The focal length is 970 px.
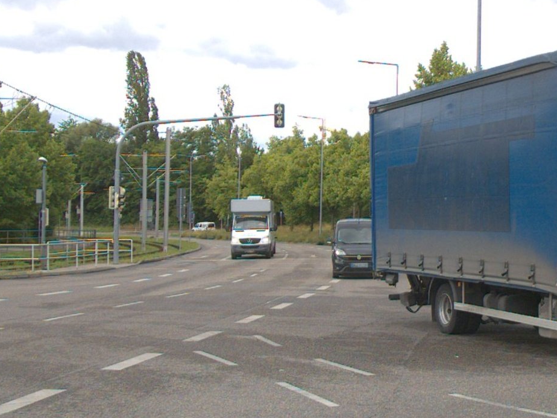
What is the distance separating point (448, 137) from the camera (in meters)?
14.3

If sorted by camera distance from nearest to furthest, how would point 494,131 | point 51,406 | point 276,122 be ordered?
point 51,406 → point 494,131 → point 276,122

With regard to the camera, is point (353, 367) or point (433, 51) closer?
point (353, 367)

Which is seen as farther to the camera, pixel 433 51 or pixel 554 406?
pixel 433 51

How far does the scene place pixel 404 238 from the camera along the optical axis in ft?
53.0

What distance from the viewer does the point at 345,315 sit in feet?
61.8

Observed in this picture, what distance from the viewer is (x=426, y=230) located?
15269 millimetres

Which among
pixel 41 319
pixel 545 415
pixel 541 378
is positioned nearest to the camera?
pixel 545 415

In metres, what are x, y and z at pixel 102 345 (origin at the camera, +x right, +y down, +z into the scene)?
(-2.49, 1.85, 14.15)

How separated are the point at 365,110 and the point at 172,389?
8.77m

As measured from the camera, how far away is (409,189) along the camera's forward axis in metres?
15.9

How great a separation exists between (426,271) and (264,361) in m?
4.19

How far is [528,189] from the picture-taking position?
12254 mm

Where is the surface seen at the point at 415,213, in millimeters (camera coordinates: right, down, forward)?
(2211, 66, 15633)

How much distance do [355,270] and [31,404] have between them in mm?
22945

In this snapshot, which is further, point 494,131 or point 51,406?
point 494,131

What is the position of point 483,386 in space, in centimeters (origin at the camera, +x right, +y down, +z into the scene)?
(209, 173, 976)

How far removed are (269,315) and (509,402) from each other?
1052 cm

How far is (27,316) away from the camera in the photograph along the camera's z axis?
19.2 meters

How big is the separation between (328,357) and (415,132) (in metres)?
4.69

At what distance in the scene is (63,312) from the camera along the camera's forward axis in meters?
20.2

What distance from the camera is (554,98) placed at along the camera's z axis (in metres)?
11.9

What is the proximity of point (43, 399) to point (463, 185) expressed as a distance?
277 inches
